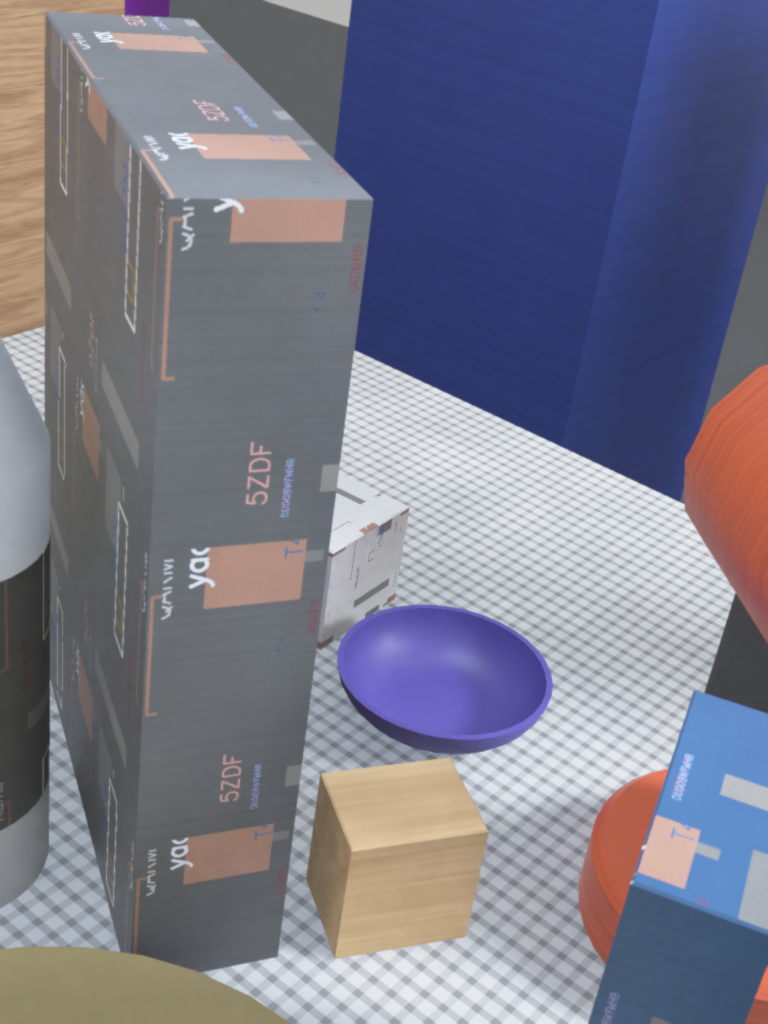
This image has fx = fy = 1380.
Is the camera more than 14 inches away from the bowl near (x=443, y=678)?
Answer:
Yep.
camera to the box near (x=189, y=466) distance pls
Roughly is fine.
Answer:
16 inches from the camera.
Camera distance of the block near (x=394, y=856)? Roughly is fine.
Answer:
Roughly 20 inches from the viewpoint.
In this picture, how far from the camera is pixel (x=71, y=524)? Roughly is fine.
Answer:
21 inches or so.
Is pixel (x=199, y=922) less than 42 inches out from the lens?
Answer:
Yep.
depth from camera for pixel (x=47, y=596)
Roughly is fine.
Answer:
Approximately 19 inches.
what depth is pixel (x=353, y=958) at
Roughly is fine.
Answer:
21 inches.
